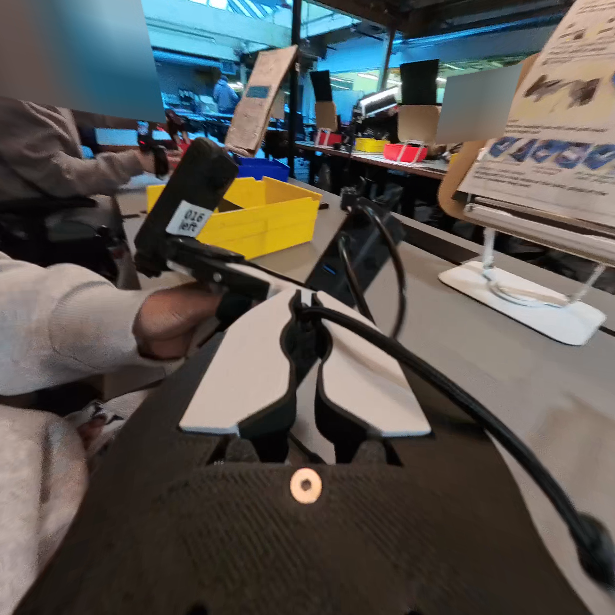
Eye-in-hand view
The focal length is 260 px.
How much greater is the camera distance to pixel (294, 128) than to pixel (298, 594)? Give it in centimeters. 151.7
Distance between pixel (298, 594) and pixel (374, 409) please
Give it in centimeters. 4.0
Quick sanity check: pixel (571, 118) more than 21cm out from the camera? Yes
how far away is pixel (307, 551) from the camera in this shot
Give it in centimeters. 4.2
Of pixel (221, 209) and pixel (568, 331), which sits deeper in the scene? pixel (221, 209)
Give me the depth of pixel (374, 409). Give it in centimeters. 7.0
Find the real distance, not the image one, between pixel (294, 128) and pixel (571, 118). Give it in centimeters. 154.0
Not the pixel distance, the real one: how far is pixel (221, 209) from pixel (307, 551)? Give it in centimeters. 63.8
